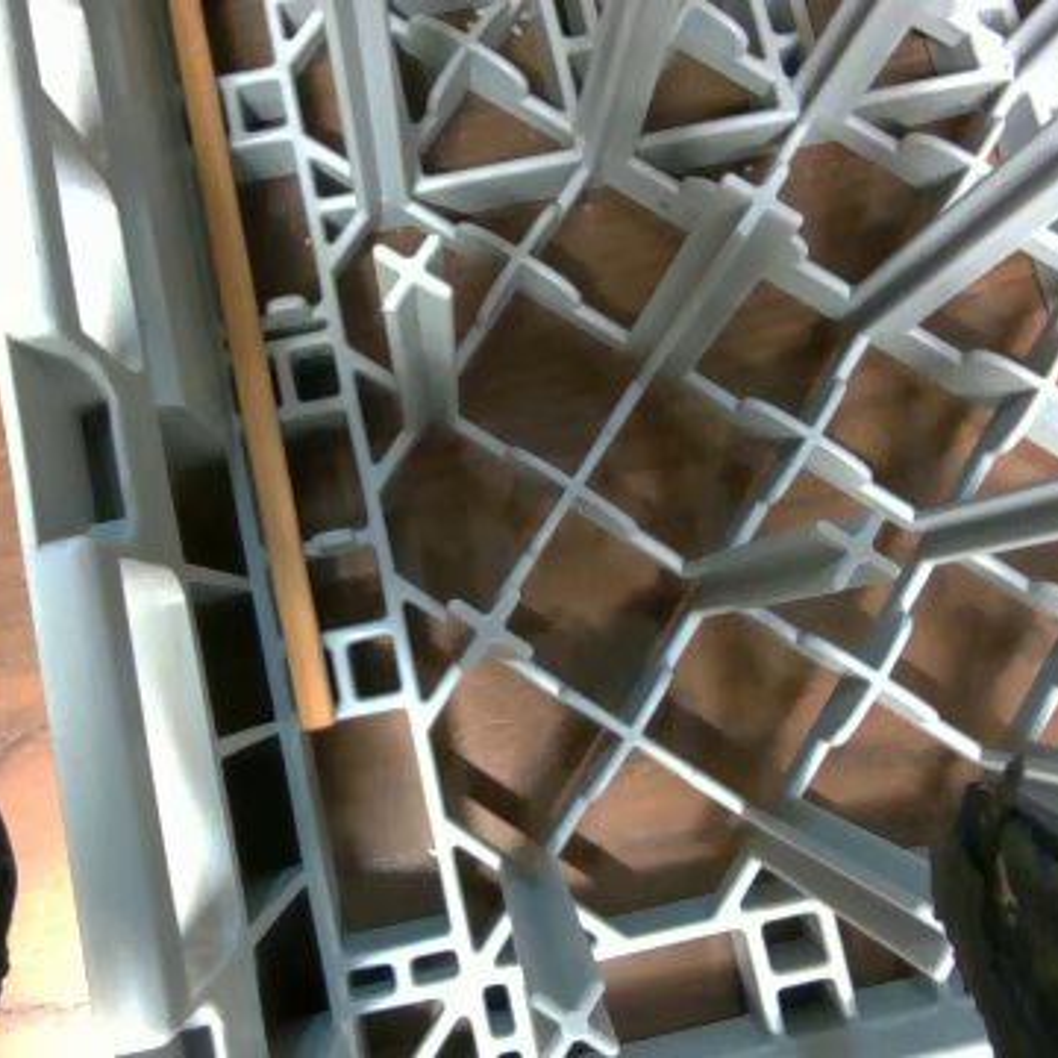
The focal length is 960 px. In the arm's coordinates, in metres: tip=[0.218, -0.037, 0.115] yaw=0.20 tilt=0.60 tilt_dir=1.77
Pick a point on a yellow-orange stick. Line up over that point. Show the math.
Yellow-orange stick: pixel (257, 412)
Going straight down, the gripper lands at: (457, 769)
Offset right in the image: about -0.043 m
Offset up in the image: about 0.075 m
Image right, in the arm's axes = (cos(yaw), sin(yaw)) = (cos(0.20), sin(0.20)) = (0.980, 0.199)
Image up, in the arm's axes = (-sin(yaw), cos(yaw)) = (-0.199, 0.980)
Move = offset right * image right + offset up * image up = -0.043 * (0.980, 0.199) + 0.075 * (-0.199, 0.980) = (-0.057, 0.065) m
Goal = tip + move = (0.218, -0.037) + (-0.057, 0.065) = (0.161, 0.028) m
Length of the move = sqrt((-0.057)^2 + 0.065^2) = 0.086 m
Lined up before the move (within 0.02 m)? 0.086 >= 0.02, so no
